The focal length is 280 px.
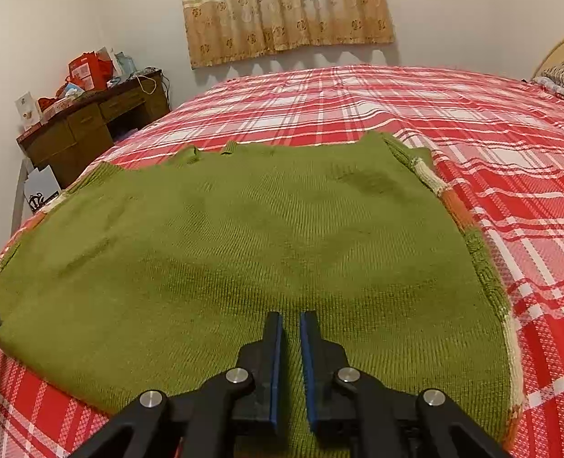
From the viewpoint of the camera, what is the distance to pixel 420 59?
61.62 inches

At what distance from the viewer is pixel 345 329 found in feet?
0.34

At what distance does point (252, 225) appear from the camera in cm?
16.4

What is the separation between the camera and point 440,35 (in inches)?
55.28

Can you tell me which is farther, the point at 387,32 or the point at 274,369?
the point at 387,32

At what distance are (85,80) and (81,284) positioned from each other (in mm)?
2184

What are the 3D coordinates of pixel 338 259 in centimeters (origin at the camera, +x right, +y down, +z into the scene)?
(2.7, 1.4, 13.1)

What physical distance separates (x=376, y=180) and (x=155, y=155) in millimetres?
330

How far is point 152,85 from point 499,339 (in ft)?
7.68

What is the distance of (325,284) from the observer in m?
0.12

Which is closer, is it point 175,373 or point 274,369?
point 274,369

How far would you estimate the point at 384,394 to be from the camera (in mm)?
62

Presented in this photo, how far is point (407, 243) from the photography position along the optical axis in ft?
0.42

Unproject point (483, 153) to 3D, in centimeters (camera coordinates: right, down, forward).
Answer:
(21.9, -8.7, 23.9)

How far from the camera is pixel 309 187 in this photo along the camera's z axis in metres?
0.19

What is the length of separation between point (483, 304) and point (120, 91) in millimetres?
2066

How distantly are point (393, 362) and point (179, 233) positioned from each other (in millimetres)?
140

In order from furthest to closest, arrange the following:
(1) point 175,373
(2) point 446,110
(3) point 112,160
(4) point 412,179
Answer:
(3) point 112,160 → (2) point 446,110 → (4) point 412,179 → (1) point 175,373

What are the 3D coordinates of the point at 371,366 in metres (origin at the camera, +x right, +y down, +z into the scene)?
(0.033, 0.050, 0.090)

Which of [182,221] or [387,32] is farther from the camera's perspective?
[387,32]

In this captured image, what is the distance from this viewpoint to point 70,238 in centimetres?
21.1

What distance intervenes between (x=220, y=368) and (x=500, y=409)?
113 mm

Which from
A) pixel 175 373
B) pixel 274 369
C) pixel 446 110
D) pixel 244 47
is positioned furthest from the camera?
pixel 244 47
